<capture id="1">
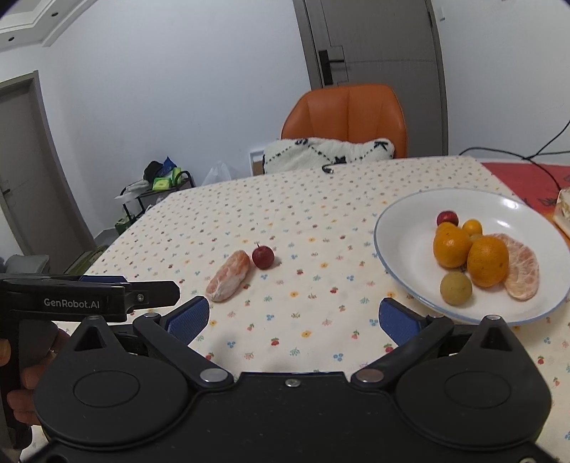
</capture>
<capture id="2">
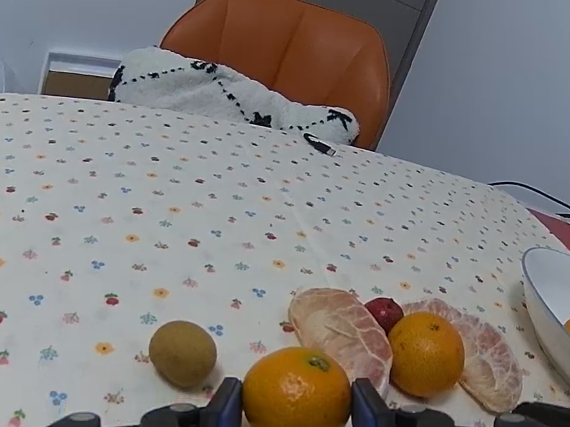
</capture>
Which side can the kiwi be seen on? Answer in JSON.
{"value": "left"}
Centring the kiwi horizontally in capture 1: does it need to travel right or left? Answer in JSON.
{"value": "left"}
